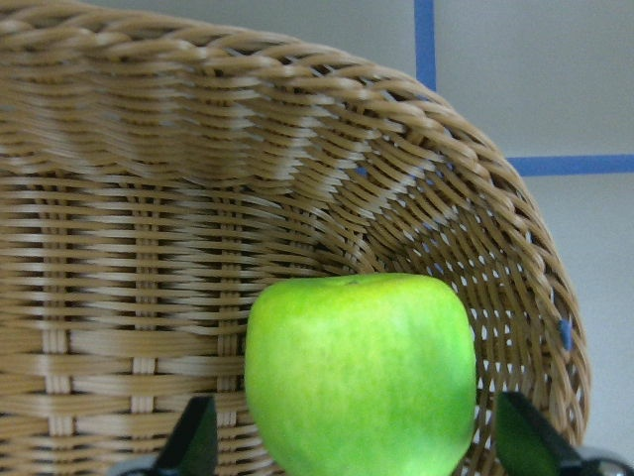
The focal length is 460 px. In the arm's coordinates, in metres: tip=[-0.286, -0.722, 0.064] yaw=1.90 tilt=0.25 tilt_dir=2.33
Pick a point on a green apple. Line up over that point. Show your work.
Green apple: at (360, 372)
Where the gripper would land: (353, 405)
Offset right in the picture ≈ -0.001 m
Offset up in the picture ≈ 0.015 m
Picture right, in the arm's axes = (cos(yaw), sin(yaw)) = (cos(1.90), sin(1.90)) = (-0.323, 0.946)
Picture up, in the arm's axes = (-sin(yaw), cos(yaw)) = (-0.946, -0.323)
Move = offset right * picture right + offset up * picture up = -0.001 * (-0.323, 0.946) + 0.015 * (-0.946, -0.323) = (-0.014, -0.006) m
Goal = tip + move = (-0.286, -0.722) + (-0.014, -0.006) = (-0.300, -0.728) m
Distance to move = sqrt((-0.014)^2 + (-0.006)^2) = 0.015 m
Lined up to begin with (within 0.02 m)? 0.015 < 0.02, so yes
